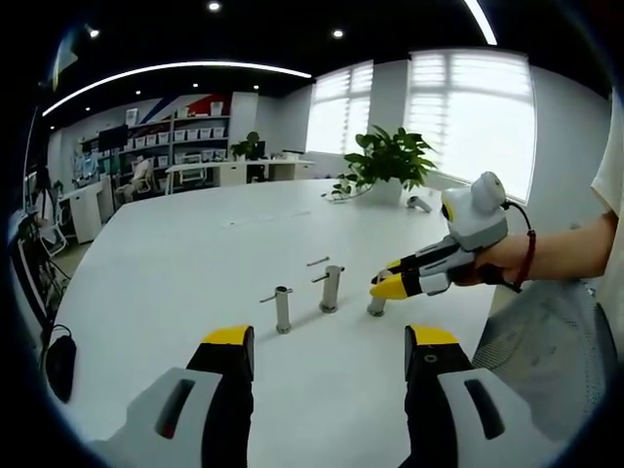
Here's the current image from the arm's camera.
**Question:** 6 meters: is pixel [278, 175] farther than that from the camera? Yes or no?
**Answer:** no

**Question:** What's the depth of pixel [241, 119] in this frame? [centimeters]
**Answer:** 432.1

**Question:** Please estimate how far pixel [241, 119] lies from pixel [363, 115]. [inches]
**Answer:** 129.2

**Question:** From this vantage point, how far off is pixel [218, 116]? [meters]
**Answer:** 3.888

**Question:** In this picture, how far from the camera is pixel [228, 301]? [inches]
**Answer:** 10.2

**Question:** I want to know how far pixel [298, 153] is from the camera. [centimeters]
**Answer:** 386.5

